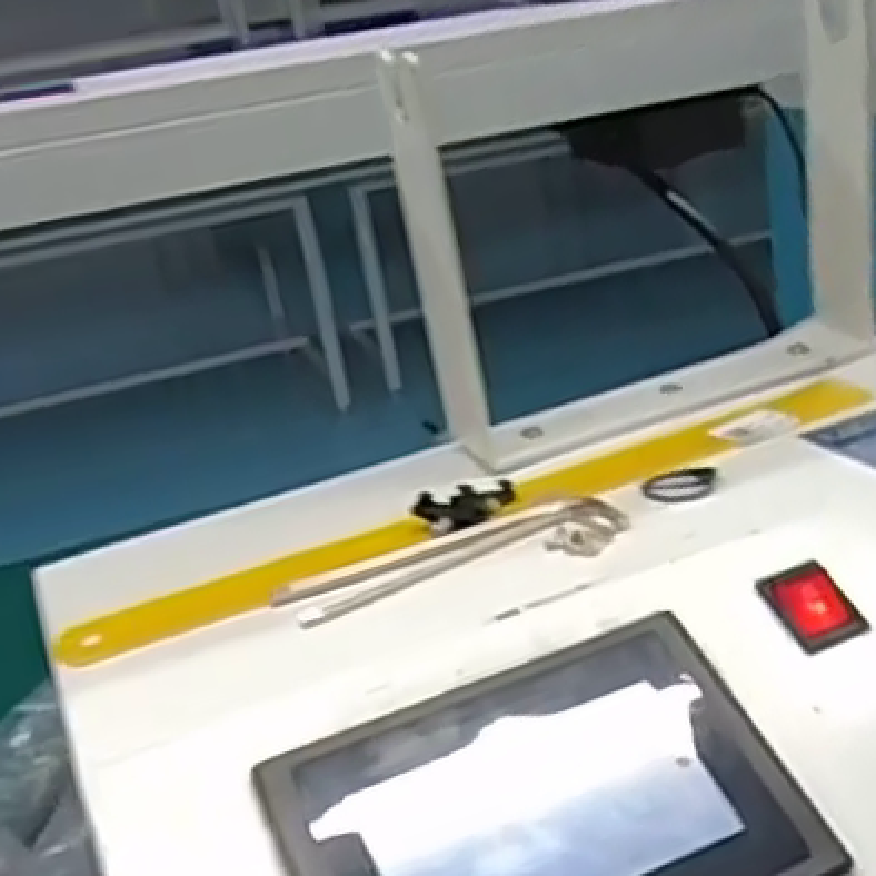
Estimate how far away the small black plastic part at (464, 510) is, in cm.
49.2
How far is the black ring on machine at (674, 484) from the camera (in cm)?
49.5
